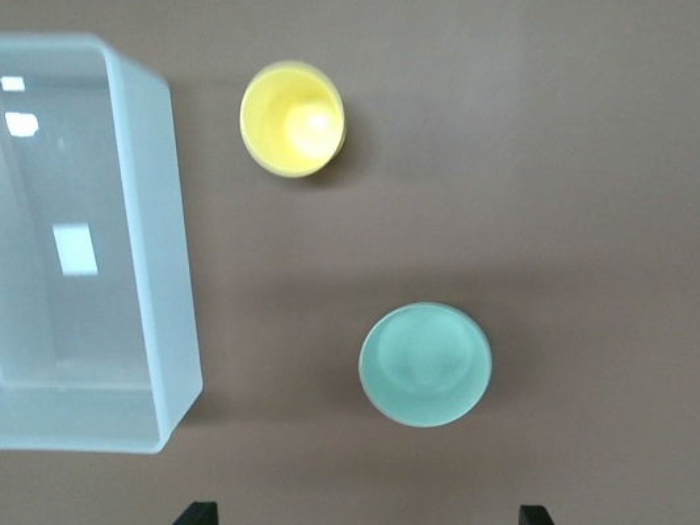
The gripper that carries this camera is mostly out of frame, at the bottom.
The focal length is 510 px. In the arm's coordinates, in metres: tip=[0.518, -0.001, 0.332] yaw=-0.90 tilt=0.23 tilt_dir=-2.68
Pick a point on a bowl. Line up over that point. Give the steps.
Bowl: at (426, 364)
Where the gripper would land: (408, 276)
Gap right in the picture ≈ 0.016 m
Gap up in the picture ≈ -0.089 m
Picture right, in the arm's axes = (cos(yaw), sin(yaw)) = (cos(-0.90), sin(-0.90)) = (0.622, -0.783)
Picture up, in the arm's axes = (-sin(yaw), cos(yaw)) = (0.783, 0.622)
Move = gap right × picture right + gap up × picture up = 0.016 × (0.622, -0.783) + (-0.089) × (0.783, 0.622) = (-0.060, -0.068) m
Target = tip + move = (0.518, -0.001) + (-0.060, -0.068) = (0.458, -0.069) m
Distance to move = √((-0.060)² + (-0.068)²) = 0.091 m
Lined up before moving (within 0.02 m)? 0.091 ≥ 0.02, so no
